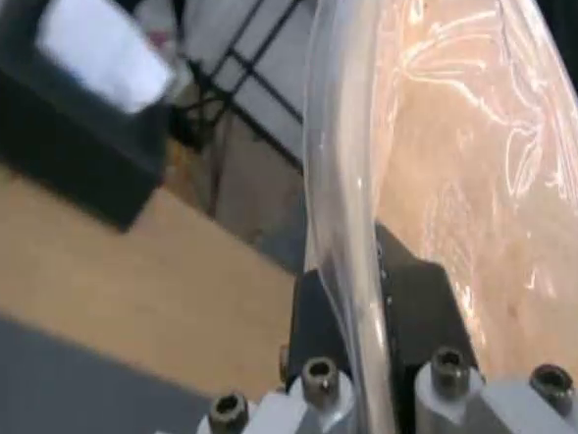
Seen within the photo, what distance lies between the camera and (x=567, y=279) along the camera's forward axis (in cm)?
18.8

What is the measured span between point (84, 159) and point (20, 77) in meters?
0.09

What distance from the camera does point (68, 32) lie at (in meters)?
0.51

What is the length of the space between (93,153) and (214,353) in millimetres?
227

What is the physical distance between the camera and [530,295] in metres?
0.19

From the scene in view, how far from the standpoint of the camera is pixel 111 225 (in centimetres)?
59.5

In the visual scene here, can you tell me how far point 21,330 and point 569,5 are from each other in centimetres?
101.7

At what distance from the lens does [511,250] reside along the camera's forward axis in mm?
190

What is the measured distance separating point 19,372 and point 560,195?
0.42 metres

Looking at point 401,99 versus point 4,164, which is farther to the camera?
point 4,164

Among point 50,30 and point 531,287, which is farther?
point 50,30

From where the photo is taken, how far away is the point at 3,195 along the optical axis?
50.6 cm

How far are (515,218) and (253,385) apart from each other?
48.4 cm

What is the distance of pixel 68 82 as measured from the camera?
0.52 m

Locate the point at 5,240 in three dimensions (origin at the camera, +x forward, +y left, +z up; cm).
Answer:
(47.9, 27.4, -1.7)

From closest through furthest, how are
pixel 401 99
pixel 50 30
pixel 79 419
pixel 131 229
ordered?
pixel 401 99 < pixel 79 419 < pixel 50 30 < pixel 131 229

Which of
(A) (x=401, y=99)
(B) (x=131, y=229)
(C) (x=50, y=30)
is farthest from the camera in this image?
(B) (x=131, y=229)

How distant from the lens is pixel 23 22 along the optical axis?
510 millimetres

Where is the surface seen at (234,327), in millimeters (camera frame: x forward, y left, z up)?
(658, 74, -113)

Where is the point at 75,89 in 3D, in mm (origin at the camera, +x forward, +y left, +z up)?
(520, 225, 101)

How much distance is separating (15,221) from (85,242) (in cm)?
7.4

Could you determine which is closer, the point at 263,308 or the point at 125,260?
the point at 125,260

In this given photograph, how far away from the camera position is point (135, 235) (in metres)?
0.62
